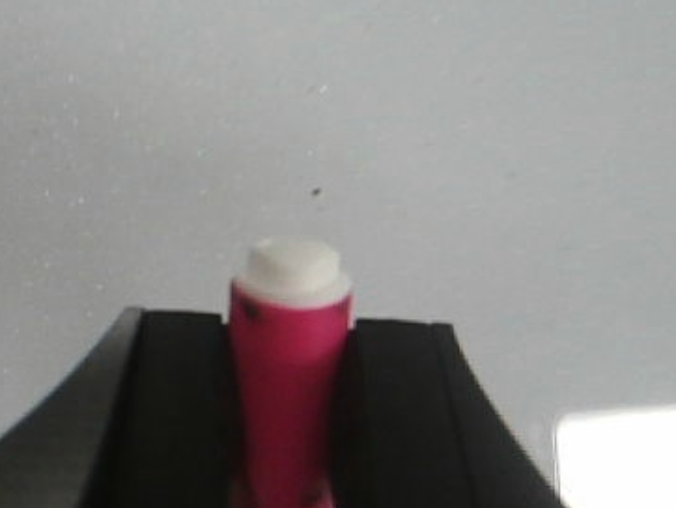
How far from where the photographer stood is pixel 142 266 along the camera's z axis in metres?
0.192

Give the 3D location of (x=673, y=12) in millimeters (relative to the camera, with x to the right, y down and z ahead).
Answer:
(71, -51, 195)

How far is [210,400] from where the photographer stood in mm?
98

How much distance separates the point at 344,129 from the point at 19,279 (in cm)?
7.5

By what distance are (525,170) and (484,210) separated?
0.012 metres

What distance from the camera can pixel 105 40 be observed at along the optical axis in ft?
0.612

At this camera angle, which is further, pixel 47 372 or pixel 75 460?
pixel 47 372

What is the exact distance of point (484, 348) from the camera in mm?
200

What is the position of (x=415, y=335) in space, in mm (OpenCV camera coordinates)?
(9, 10, 113)

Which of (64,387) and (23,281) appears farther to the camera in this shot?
(23,281)

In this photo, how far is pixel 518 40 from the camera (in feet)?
0.635

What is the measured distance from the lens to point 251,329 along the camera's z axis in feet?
0.354

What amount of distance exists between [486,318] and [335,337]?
0.316ft

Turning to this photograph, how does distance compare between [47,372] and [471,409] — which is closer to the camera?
[471,409]

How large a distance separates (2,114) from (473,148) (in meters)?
0.099

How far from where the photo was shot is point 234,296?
11.0 cm

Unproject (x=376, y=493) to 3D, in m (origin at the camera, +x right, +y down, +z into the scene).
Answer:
(0.003, 0.021, 0.083)

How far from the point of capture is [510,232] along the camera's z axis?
0.198m

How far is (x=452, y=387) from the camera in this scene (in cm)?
10.2

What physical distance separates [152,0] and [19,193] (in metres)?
0.049

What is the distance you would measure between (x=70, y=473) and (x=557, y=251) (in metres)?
0.139
